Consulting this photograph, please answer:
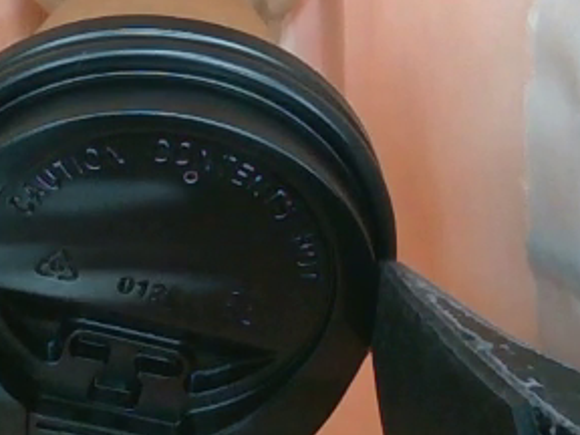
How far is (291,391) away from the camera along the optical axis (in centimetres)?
15.0

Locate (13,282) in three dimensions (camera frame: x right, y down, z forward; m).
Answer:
(-0.044, 0.010, 0.135)

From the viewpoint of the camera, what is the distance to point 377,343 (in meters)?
0.14

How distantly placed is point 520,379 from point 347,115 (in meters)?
0.06

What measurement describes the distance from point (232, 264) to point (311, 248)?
0.01 meters

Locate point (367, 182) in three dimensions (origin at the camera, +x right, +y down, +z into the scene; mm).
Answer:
(12, -6, 140)

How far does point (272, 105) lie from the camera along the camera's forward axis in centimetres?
13.2

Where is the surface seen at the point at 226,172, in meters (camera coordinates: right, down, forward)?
(-0.010, -0.007, 0.128)

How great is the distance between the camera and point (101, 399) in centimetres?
14.7

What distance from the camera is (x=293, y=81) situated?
5.29 inches

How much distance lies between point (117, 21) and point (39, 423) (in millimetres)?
70

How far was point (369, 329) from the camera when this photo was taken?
14.7 centimetres

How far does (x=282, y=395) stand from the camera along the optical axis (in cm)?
15.0

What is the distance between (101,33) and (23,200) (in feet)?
0.09

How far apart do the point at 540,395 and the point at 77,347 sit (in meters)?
0.08

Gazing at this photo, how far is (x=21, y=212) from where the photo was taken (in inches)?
5.07

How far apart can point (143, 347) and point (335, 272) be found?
0.109 feet

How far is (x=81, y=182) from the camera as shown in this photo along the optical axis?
0.13 meters
